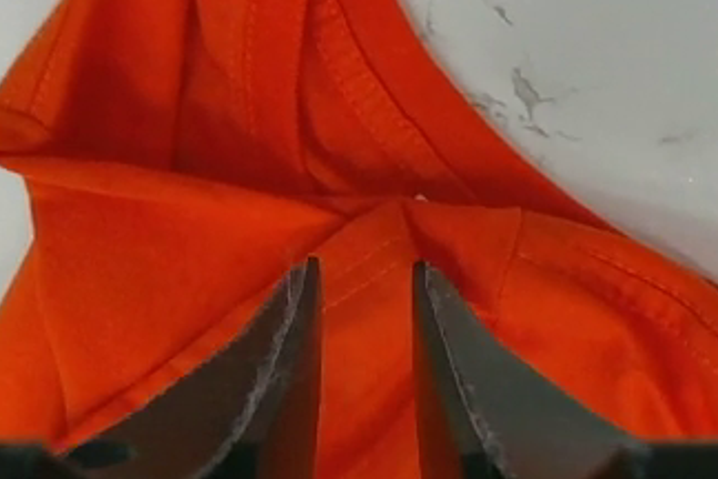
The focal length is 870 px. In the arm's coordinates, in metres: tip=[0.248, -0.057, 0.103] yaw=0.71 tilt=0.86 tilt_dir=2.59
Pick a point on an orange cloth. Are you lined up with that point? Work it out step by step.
Orange cloth: pixel (229, 109)
Where the gripper would land if lowered straight down: (464, 231)
Error right in the image ~ -0.072 m
Error up in the image ~ 0.031 m
Image right, in the arm's axes = (cos(yaw), sin(yaw)) = (cos(0.71), sin(0.71)) = (0.758, 0.652)
Image up, in the arm's axes = (-sin(yaw), cos(yaw)) = (-0.652, 0.758)
Move = error right * image right + error up * image up = -0.072 * (0.758, 0.652) + 0.031 * (-0.652, 0.758) = (-0.075, -0.023) m
Goal = tip + move = (0.248, -0.057) + (-0.075, -0.023) = (0.173, -0.080) m
Length of the move = sqrt((-0.075)**2 + (-0.023)**2) = 0.078 m
Lined up (within 0.02 m)? 0.078 >= 0.02, so no
